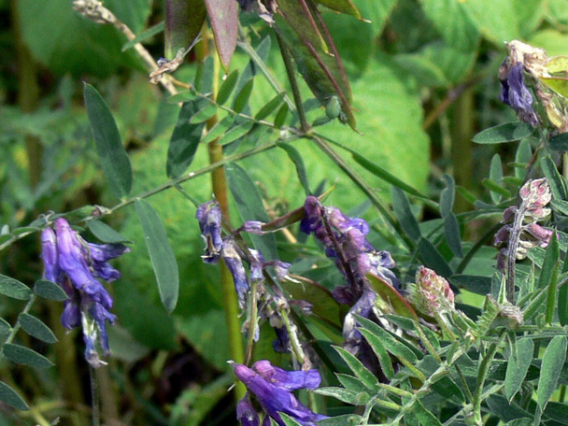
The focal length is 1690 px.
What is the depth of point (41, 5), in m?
0.43
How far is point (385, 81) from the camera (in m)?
0.42
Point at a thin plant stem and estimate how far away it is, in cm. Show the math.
Location: (227, 209)
Edge pixels: (205, 39), (240, 397)
Size in pixels = √((240 - 205)² + (397 - 39)²) = 360 px
Real size ≈ 6.5 cm
Depth = focal length × real size / size in pixels = 1690 × 6.5 / 360 = 30.5 cm
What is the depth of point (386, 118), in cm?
41.1
